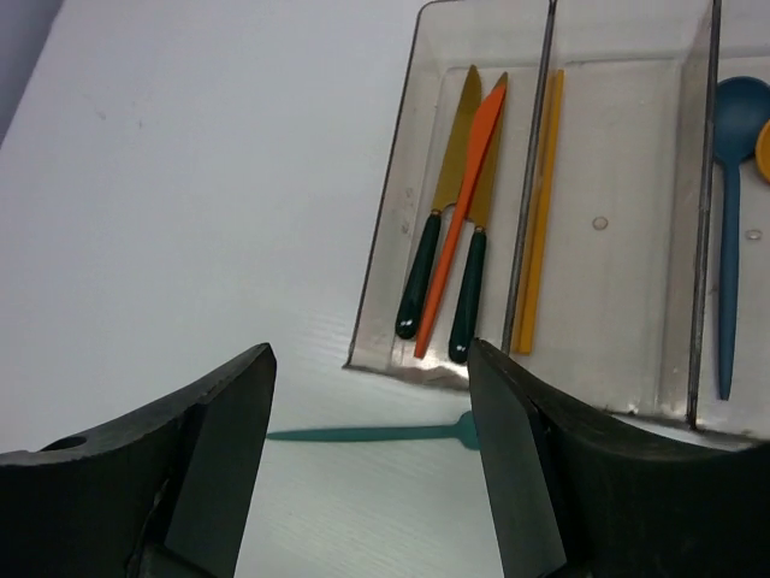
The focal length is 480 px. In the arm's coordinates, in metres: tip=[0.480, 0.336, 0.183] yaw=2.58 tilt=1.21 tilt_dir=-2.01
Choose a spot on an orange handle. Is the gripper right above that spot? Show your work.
Orange handle: at (487, 113)
Where the gripper would land: (458, 399)
Offset right in the image: about 0.034 m
Offset up in the image: about 0.184 m
Image right, in the arm's axes = (cos(yaw), sin(yaw)) = (cos(2.58), sin(2.58)) = (-0.846, 0.533)
Image up, in the arm's axes = (-sin(yaw), cos(yaw)) = (-0.533, -0.846)
Move = offset right * image right + offset up * image up = 0.034 * (-0.846, 0.533) + 0.184 * (-0.533, -0.846) = (-0.127, -0.138) m
Target = tip + move = (0.480, 0.336) + (-0.127, -0.138) = (0.353, 0.198) m
Length of the move = sqrt((-0.127)^2 + (-0.138)^2) = 0.188 m
Lined up (within 0.02 m)? 0.188 >= 0.02, so no
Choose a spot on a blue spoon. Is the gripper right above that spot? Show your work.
Blue spoon: at (741, 113)
Where the gripper would land: (458, 399)
Offset right in the image: about 0.171 m
Offset up in the image: about 0.145 m
Image right, in the arm's axes = (cos(yaw), sin(yaw)) = (cos(2.58), sin(2.58)) = (-0.846, 0.533)
Image up, in the arm's axes = (-sin(yaw), cos(yaw)) = (-0.533, -0.846)
Move = offset right * image right + offset up * image up = 0.171 * (-0.846, 0.533) + 0.145 * (-0.533, -0.846) = (-0.222, -0.032) m
Target = tip + move = (0.480, 0.336) + (-0.222, -0.032) = (0.258, 0.304) m
Length of the move = sqrt((-0.222)^2 + (-0.032)^2) = 0.224 m
Lined up (within 0.02 m)? 0.224 >= 0.02, so no
